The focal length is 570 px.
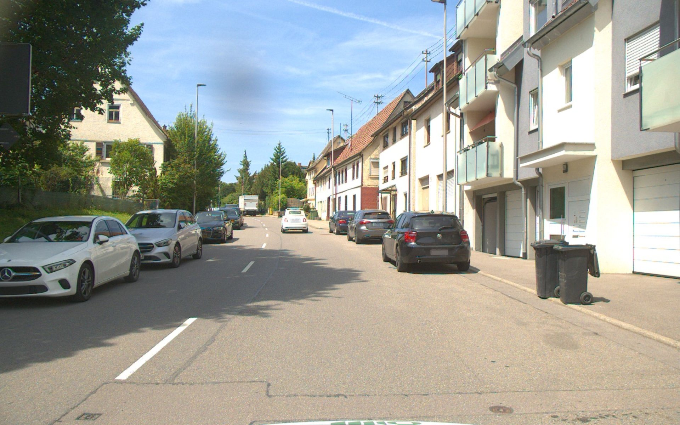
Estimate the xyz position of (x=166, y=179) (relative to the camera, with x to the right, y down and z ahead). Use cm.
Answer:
(-1223, -192, 3909)

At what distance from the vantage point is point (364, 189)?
43825 mm

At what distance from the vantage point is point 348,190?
48.3 meters

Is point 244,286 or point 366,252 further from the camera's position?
point 366,252

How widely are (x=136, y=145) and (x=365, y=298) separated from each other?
26147mm

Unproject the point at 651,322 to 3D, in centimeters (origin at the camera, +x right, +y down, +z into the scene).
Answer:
(407, 144, 762)

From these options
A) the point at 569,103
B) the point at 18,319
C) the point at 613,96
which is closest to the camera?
the point at 18,319

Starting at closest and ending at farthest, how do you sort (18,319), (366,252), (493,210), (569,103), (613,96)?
(18,319) < (613,96) < (569,103) < (366,252) < (493,210)

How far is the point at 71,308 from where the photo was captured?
9.14 meters

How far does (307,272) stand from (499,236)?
366 inches

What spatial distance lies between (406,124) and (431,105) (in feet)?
21.8

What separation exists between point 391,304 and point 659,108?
219 inches

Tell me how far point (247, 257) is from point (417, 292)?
31.0ft

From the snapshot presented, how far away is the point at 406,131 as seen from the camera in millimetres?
35737

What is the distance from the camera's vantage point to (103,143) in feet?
129

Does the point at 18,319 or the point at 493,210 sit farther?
the point at 493,210

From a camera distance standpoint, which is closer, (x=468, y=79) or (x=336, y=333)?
(x=336, y=333)

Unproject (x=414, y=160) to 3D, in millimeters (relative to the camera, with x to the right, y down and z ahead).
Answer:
(4072, -2727, 33655)

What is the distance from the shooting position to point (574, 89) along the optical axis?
1427 cm

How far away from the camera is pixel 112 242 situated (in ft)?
36.8

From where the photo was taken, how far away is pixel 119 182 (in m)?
32.7

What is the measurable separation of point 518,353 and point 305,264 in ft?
34.4

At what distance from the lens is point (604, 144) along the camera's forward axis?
13325mm
